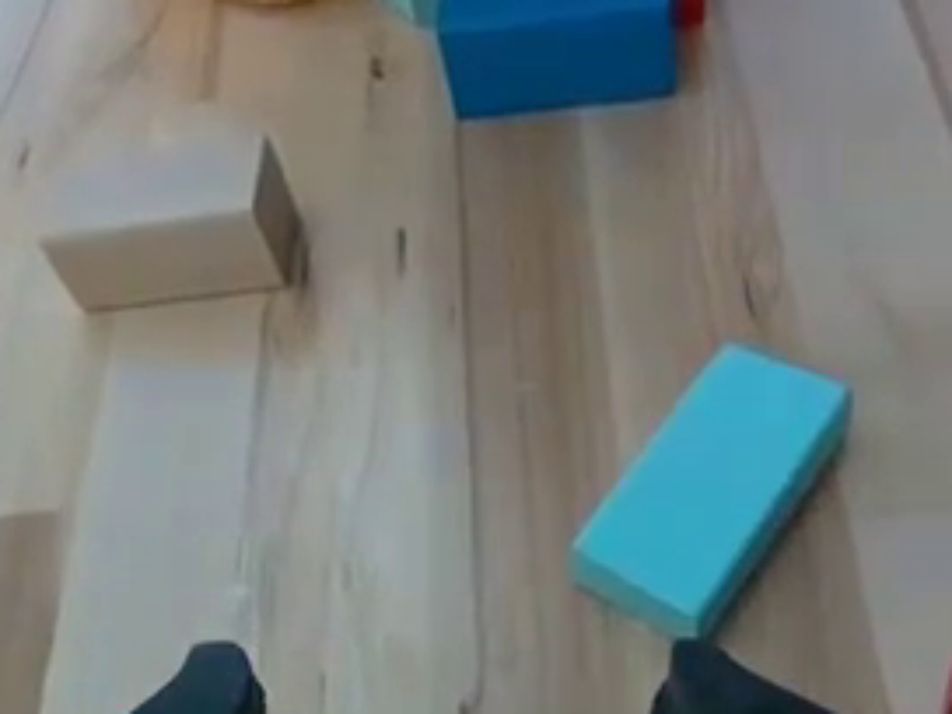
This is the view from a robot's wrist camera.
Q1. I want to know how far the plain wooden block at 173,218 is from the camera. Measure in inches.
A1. 11.2

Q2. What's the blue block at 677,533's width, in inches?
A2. 1.2

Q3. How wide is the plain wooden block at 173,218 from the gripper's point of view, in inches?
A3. 1.6

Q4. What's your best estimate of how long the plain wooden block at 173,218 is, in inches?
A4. 2.6

